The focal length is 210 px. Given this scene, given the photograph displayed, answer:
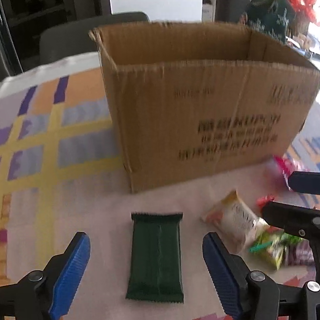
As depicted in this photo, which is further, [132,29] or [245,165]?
[245,165]

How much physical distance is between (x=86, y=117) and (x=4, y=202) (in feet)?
0.619

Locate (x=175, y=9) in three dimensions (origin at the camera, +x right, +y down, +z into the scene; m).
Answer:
(0.121, -1.003, 1.104)

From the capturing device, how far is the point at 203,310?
152 mm

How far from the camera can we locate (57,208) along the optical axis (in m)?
0.219

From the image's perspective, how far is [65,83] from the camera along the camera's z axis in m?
0.422

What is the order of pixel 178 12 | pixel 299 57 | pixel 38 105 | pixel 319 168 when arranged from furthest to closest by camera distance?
1. pixel 178 12
2. pixel 38 105
3. pixel 319 168
4. pixel 299 57

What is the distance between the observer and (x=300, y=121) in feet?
0.693

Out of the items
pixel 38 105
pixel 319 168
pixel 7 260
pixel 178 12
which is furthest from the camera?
pixel 178 12

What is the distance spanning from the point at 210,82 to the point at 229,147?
0.090 metres

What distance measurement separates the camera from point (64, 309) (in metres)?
0.060

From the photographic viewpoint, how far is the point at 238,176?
253 mm

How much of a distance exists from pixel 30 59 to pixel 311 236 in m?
3.589

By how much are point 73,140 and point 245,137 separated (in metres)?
0.236

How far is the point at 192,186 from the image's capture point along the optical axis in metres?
0.242

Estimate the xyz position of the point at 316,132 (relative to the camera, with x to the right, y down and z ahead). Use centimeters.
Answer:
(31.2, -6.3, 32.5)

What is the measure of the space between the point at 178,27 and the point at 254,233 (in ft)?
0.845

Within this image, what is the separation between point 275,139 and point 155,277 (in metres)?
0.206

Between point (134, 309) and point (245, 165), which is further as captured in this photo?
point (245, 165)

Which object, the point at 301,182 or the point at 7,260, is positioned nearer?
the point at 301,182

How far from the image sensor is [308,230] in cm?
9.2

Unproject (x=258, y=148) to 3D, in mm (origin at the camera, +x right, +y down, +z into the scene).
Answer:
(119, -16, 232)

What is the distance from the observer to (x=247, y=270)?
2.96 inches
